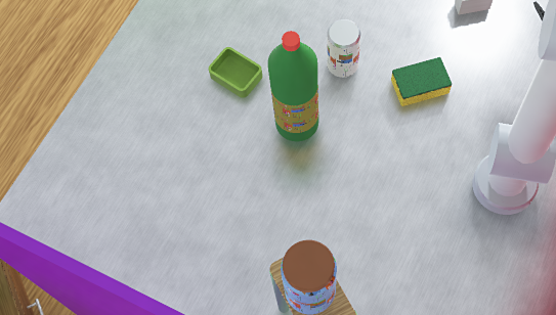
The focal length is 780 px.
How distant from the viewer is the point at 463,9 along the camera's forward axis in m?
1.654

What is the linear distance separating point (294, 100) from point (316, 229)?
0.258 meters

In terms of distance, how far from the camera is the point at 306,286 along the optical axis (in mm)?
1051

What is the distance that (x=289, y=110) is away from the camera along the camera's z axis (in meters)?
1.451

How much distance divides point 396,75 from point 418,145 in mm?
150

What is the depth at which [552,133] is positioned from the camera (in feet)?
4.049

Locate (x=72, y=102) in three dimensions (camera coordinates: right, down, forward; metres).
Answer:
(-0.422, -0.112, 1.634)

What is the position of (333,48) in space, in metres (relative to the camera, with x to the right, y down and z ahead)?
(0.108, -0.213, 1.531)

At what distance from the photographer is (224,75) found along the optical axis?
163.8 centimetres

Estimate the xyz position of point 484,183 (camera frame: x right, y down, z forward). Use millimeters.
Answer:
(394, 50, 1474)

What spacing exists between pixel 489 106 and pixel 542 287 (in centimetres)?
38.3

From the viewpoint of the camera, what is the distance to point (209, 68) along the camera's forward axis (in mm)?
1616

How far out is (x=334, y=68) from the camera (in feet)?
5.234

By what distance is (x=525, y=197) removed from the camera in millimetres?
1457

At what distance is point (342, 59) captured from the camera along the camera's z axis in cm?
155.5
